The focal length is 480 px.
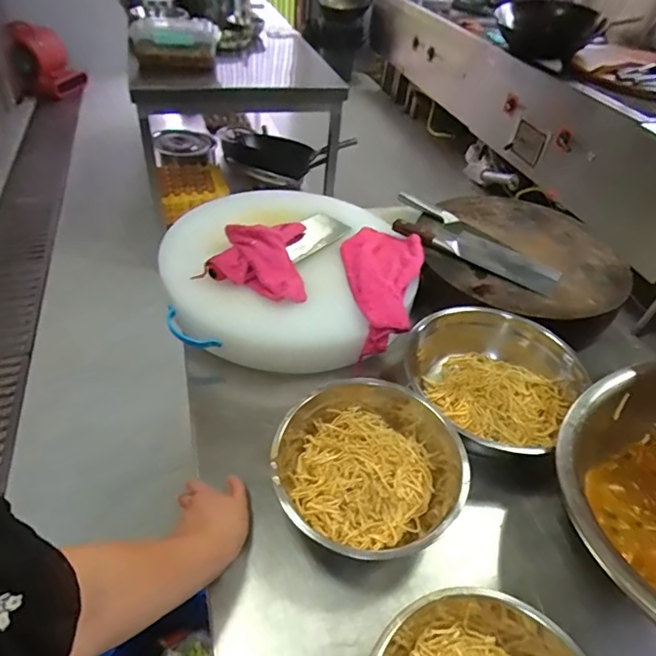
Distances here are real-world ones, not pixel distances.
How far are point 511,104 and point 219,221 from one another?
189.9 centimetres

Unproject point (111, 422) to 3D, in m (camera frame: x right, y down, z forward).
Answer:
(-0.729, 0.318, 1.612)

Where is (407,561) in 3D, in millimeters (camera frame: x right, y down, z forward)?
(93, 273, 558)

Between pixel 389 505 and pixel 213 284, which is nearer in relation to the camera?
pixel 389 505

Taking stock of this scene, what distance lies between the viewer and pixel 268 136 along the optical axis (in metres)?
2.318

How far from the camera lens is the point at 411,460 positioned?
620 millimetres

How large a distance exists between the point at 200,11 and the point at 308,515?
2.172 meters

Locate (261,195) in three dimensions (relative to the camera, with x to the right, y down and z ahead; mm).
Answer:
(-133, -266, 962)

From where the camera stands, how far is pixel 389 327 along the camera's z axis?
0.741m

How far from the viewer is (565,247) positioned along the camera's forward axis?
94.3cm

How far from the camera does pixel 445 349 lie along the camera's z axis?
0.779m

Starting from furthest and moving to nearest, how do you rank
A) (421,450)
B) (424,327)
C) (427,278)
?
(427,278) → (424,327) → (421,450)

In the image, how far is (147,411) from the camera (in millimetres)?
1637

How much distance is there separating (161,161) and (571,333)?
1.770 meters

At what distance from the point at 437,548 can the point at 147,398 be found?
4.284 ft

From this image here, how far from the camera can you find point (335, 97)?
69.07 inches

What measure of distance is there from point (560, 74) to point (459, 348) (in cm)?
216.8

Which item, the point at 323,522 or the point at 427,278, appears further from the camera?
the point at 427,278

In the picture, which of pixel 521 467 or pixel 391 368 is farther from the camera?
pixel 391 368

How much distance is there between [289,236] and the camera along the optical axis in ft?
2.902

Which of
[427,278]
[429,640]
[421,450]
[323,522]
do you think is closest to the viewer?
[429,640]

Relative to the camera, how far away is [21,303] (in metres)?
1.737

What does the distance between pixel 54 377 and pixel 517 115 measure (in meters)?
2.214
